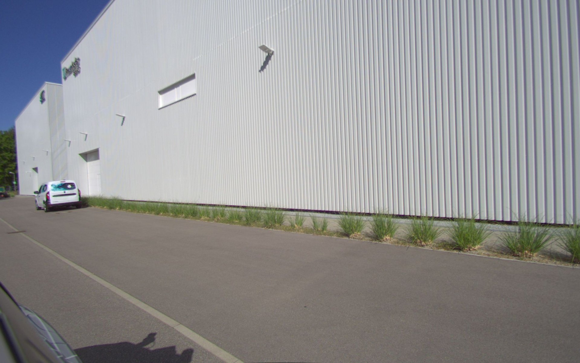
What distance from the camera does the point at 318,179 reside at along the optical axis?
10.1 meters

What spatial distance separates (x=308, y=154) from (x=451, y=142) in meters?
4.42

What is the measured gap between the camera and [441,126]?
7534 millimetres

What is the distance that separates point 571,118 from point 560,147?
570 mm

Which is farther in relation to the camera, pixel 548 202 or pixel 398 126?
pixel 398 126

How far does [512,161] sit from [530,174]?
0.42m

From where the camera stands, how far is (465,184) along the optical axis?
726cm

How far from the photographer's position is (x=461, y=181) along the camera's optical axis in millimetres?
7312

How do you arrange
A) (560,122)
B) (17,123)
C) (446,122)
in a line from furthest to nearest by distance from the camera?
(17,123) > (446,122) > (560,122)

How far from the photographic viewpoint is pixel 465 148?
7273mm

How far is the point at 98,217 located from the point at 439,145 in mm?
14636

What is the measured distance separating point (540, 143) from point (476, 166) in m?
1.24

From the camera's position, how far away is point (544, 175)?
20.6 ft

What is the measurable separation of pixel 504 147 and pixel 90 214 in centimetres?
1823

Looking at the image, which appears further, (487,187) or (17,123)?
(17,123)

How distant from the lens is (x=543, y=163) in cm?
628

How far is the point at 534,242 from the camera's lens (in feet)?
15.0

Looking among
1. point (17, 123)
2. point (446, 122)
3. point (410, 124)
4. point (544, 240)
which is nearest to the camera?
point (544, 240)

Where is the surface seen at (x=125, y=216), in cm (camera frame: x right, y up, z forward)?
(-752, -162, 1418)

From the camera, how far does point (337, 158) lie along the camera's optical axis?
9.64 m

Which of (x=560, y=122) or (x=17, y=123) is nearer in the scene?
(x=560, y=122)

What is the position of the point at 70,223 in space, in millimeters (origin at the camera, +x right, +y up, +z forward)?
(-9312, -1791, 13061)

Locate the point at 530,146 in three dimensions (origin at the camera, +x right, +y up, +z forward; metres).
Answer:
(5.23, 0.70, 6.43)
